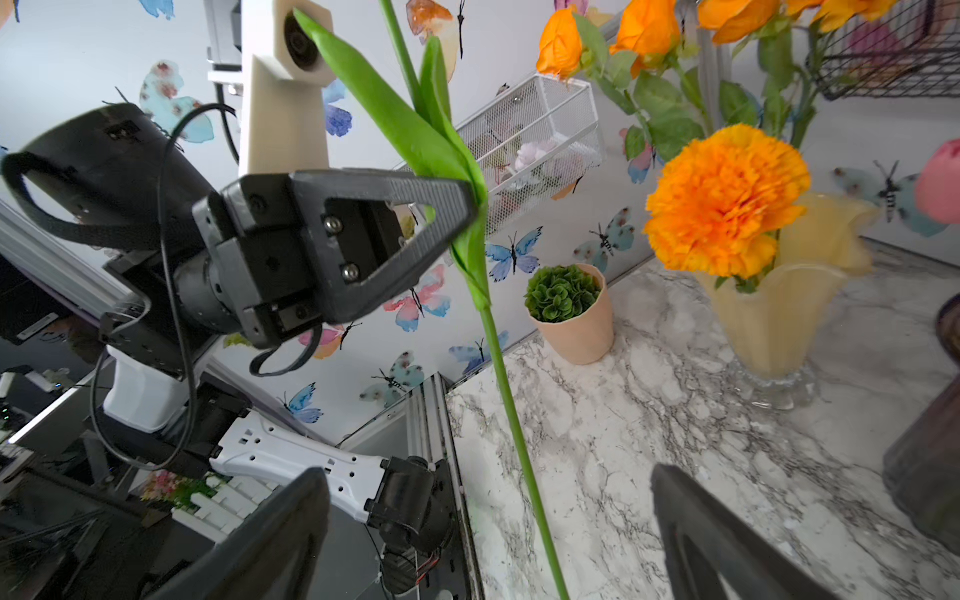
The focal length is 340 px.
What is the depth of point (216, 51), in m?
0.135
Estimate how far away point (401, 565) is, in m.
0.483
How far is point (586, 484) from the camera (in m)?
0.459
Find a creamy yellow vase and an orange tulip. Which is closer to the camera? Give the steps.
Creamy yellow vase: at (771, 319), depth ~ 31.3 cm
Orange tulip: at (561, 46), depth ~ 38.9 cm
Comparison: 31.3 < 38.9
Closer: creamy yellow vase
